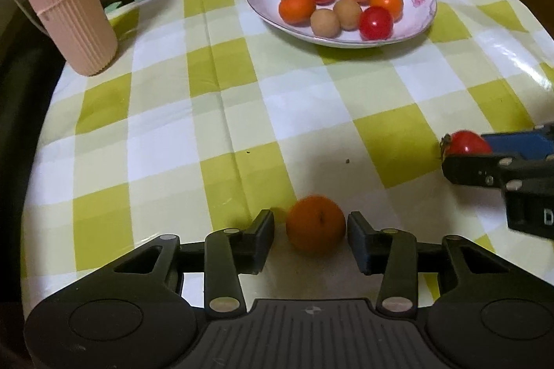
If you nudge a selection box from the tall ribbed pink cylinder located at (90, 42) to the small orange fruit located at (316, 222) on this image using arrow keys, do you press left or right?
Right.
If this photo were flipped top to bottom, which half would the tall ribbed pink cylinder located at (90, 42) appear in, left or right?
Left.
